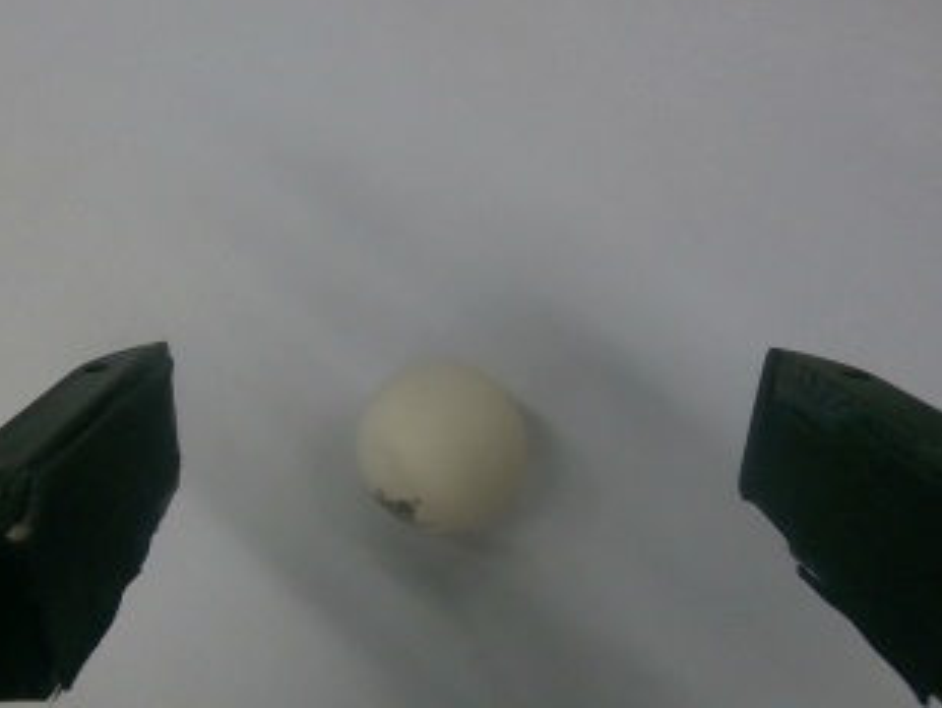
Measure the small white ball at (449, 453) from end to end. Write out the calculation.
Actual size ≈ 3.9 cm
Opposite edges: (384, 387), (504, 508)
Size in pixels = √((504 - 384)² + (508 - 387)²) = 170 px
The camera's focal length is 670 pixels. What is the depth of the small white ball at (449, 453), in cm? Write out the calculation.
Depth = focal length · actual size / size in pixels = 670 · 3.9 / 170 = 15.4 cm
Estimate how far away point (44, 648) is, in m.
0.063
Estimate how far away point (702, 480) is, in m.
0.178
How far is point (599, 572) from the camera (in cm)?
16.9
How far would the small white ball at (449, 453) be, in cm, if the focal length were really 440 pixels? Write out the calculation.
Depth = focal length · actual size / size in pixels = 440 · 3.9 / 170 = 10.1 cm
